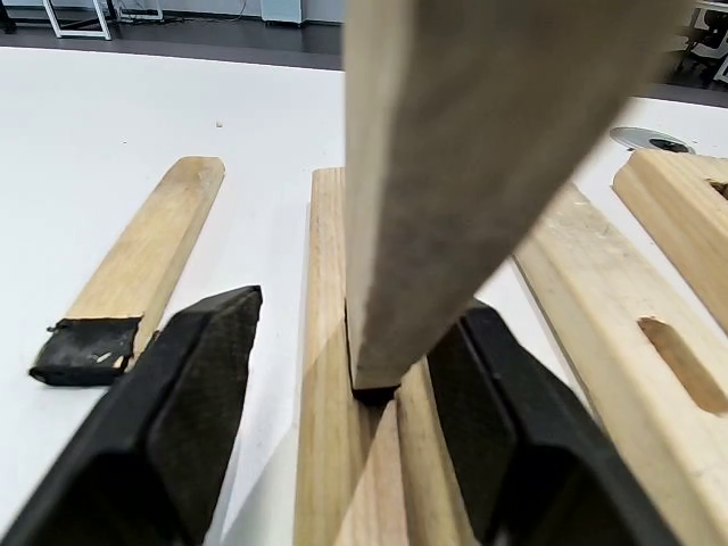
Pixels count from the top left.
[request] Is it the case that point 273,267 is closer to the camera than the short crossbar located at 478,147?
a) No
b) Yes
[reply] a
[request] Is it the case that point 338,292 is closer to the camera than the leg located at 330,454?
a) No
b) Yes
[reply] a
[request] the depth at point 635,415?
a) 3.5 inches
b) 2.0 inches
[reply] a
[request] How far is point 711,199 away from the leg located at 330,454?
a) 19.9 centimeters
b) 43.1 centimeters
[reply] a
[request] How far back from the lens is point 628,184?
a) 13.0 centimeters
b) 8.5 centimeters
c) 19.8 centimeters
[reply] c
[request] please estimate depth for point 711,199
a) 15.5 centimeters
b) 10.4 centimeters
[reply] a
